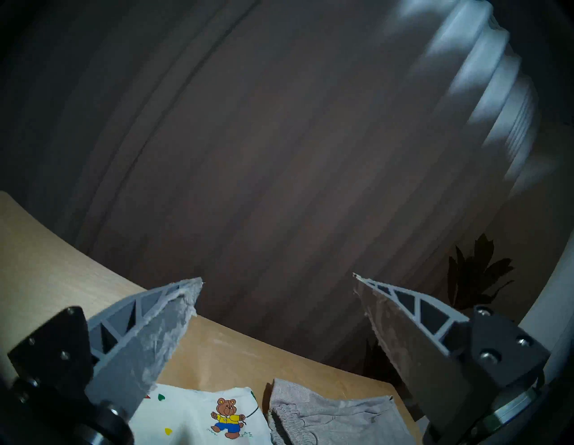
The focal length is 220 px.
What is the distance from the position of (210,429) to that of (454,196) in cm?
141.2

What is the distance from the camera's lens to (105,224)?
76.4 centimetres

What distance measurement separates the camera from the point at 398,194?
3.268 ft

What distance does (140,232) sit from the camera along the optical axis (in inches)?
31.80

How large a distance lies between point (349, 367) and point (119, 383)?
179.2 cm

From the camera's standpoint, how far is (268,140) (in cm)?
78.6

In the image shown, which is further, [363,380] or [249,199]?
[249,199]

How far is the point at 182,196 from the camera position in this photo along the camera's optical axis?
0.80 meters

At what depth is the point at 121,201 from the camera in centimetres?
75.1

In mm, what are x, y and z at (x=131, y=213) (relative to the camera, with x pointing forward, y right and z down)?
(775, -573, -28)

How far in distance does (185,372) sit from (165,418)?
0.11m

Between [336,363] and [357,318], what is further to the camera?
[336,363]

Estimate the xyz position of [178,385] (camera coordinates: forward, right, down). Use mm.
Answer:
(270, -147, 232)

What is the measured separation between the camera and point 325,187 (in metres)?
0.90

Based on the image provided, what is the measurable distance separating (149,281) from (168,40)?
92.1 cm

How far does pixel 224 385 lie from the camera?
0.32 meters
